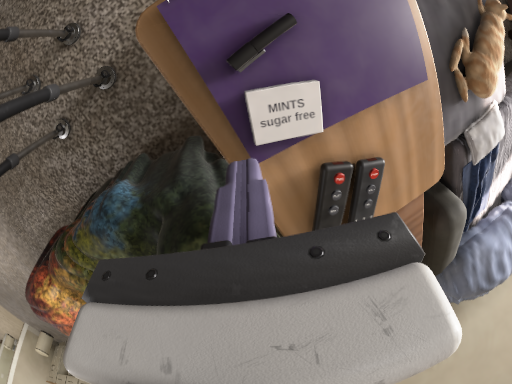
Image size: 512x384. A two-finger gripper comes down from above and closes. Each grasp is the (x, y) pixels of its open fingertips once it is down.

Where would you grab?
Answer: [[279, 74], [289, 144]]

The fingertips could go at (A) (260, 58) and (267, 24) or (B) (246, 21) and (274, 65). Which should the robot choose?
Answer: B

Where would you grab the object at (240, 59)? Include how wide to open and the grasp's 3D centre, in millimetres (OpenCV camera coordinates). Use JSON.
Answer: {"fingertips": [[249, 27], [275, 57]], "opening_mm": 42, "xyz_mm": [7, -149, 191]}

